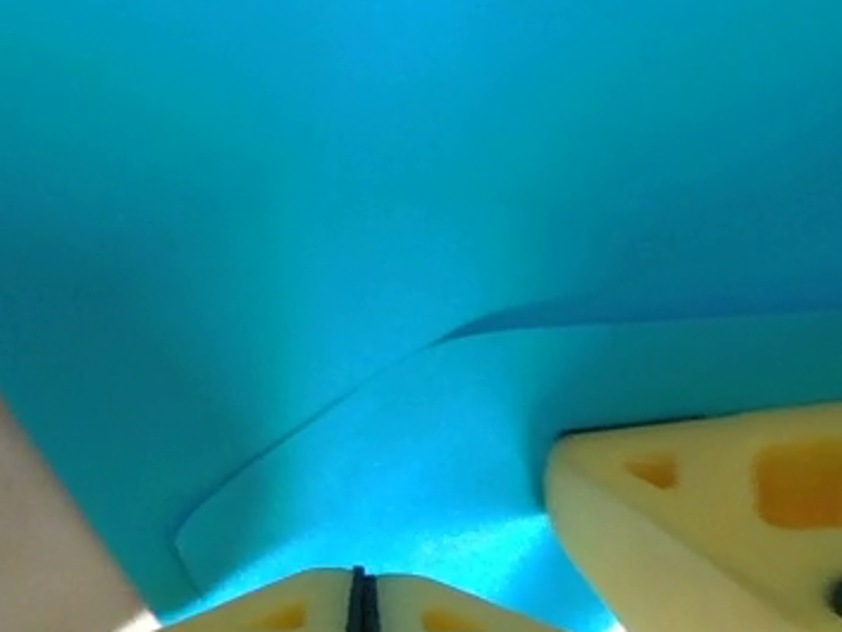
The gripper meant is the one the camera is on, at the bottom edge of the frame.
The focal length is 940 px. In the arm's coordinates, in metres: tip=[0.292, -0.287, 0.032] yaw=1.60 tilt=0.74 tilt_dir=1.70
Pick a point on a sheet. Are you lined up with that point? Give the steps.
Sheet: at (444, 53)
Spot straight below the gripper: (290, 557)
Error right in the image: about 0.019 m
Error up in the image: about 0.052 m
Image right, in the arm's axes = (cos(yaw), sin(yaw)) = (cos(1.60), sin(1.60)) = (-0.029, 1.000)
Image up, in the arm's axes = (-sin(yaw), cos(yaw)) = (-1.000, -0.029)
Move = error right * image right + error up * image up = 0.019 * (-0.029, 1.000) + 0.052 * (-1.000, -0.029) = (-0.053, 0.017) m
Goal = tip + move = (0.292, -0.287) + (-0.053, 0.017) = (0.239, -0.270) m
Distance to move = sqrt((-0.053)^2 + 0.017^2) = 0.056 m
Lined up (within 0.02 m)? 0.056 >= 0.02, so no
